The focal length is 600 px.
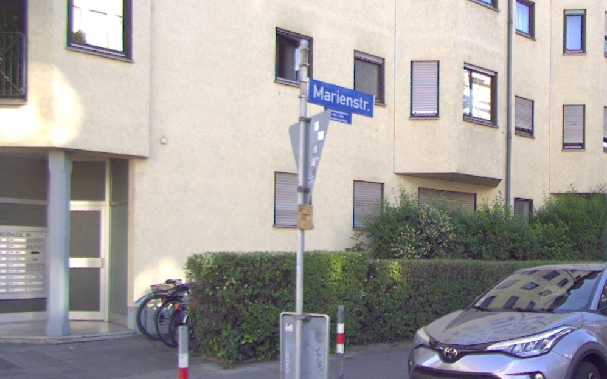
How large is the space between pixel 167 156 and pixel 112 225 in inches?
69.8

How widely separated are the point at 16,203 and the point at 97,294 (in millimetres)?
2122

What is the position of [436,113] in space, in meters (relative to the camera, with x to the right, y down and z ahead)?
(3.02, -1.66, 13.49)

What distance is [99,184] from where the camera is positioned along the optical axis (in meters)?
12.1

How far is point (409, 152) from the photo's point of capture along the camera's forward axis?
532 inches

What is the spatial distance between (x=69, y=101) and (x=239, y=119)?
294cm

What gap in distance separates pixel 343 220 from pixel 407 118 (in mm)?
2741

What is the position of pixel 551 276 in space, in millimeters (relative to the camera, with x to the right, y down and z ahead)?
(3013, 994, 6885)

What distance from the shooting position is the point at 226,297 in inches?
316

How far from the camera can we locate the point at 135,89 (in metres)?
10.5

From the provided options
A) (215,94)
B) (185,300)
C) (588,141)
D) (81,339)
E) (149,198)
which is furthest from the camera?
(588,141)

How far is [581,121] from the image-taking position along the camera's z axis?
1664 cm

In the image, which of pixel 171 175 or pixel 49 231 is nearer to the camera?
pixel 49 231

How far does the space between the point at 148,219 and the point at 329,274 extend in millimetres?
3702

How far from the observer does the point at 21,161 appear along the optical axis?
12.1 meters

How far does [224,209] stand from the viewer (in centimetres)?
1140

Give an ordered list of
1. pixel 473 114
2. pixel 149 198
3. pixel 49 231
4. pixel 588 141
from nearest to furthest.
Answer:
pixel 49 231 < pixel 149 198 < pixel 473 114 < pixel 588 141

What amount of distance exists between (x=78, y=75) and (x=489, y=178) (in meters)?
9.97

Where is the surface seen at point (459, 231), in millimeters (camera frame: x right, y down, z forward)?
(3213, 825, 11994)

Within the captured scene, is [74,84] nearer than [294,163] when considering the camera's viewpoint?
No

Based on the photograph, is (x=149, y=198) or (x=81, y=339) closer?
(x=81, y=339)

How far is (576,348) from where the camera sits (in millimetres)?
5183

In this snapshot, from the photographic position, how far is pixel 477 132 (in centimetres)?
1381
